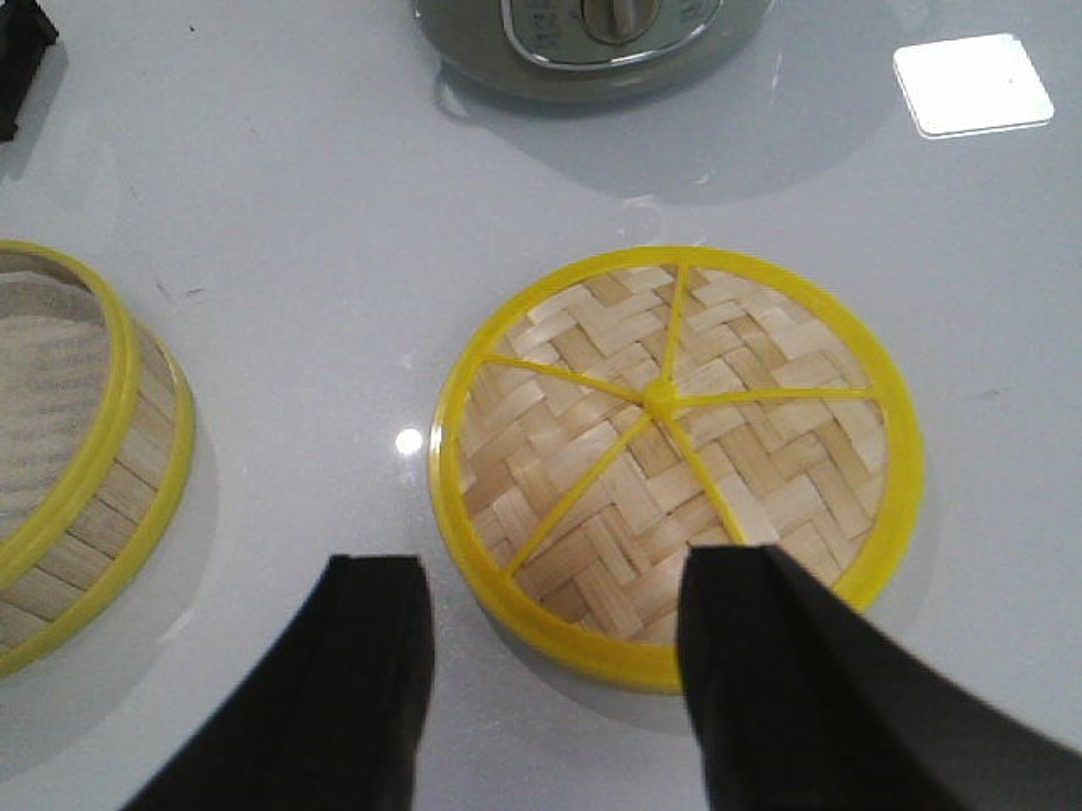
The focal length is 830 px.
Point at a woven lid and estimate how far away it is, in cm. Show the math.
Pixel: (677, 458)
Opposite edges: (450, 555), (890, 360)
Size in pixels = sqrt((890 - 450)^2 + (555 - 360)^2) = 481 px
Physical size ≈ 22.1 cm
Depth = focal length * physical size / size in pixels = 830 * 22.1 / 481 = 38.1 cm
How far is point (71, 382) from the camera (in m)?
0.434
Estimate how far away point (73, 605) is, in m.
0.375
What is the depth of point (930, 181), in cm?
46.5
